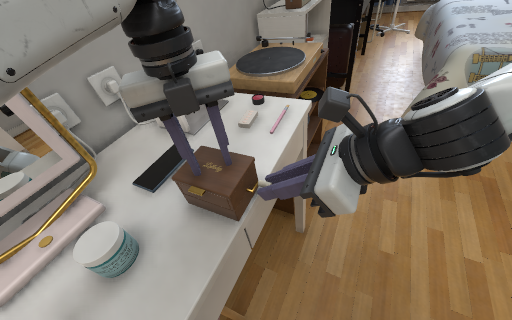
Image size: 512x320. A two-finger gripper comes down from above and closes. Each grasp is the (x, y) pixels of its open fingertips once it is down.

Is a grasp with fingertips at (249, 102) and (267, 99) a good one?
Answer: Yes

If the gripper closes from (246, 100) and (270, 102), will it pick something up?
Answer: Yes

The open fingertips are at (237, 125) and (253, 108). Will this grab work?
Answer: No

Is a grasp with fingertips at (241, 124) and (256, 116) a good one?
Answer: No

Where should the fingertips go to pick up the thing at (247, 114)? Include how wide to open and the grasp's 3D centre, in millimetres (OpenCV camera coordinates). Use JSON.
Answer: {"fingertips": [[235, 123], [263, 113]], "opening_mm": 87, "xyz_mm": [-19, -119, 622]}

